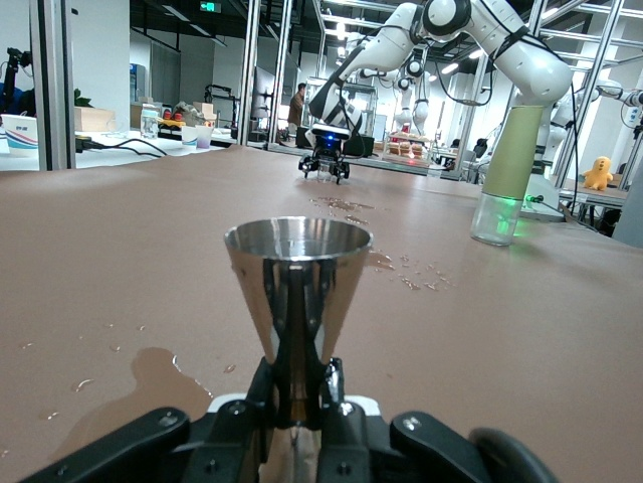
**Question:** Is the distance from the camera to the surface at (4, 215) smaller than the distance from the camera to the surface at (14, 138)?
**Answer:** yes

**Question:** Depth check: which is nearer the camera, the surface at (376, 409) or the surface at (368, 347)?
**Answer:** the surface at (376, 409)

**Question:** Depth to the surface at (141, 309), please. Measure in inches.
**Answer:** about 11.7 inches

